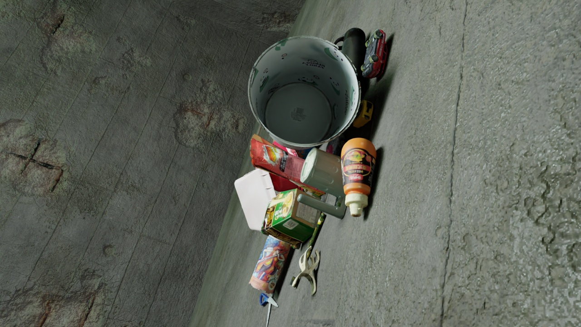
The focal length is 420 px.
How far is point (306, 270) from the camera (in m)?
0.860
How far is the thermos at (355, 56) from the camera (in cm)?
109.0
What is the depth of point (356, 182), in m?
0.743
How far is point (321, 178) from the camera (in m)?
0.816
